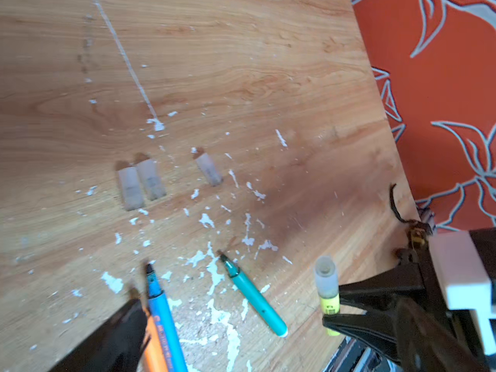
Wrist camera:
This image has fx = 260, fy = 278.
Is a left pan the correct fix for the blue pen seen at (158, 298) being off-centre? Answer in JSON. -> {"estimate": "yes"}
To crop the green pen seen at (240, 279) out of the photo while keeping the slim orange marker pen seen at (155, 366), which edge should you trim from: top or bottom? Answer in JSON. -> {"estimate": "top"}
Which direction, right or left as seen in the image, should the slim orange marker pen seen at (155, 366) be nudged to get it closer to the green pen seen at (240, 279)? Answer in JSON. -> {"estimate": "right"}
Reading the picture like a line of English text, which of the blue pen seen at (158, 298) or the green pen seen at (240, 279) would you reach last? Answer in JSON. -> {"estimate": "the green pen"}
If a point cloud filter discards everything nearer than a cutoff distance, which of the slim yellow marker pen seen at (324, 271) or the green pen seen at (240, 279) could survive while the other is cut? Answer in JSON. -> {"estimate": "the green pen"}
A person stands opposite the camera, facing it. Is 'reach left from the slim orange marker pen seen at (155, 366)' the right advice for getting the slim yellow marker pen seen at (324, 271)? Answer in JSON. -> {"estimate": "yes"}
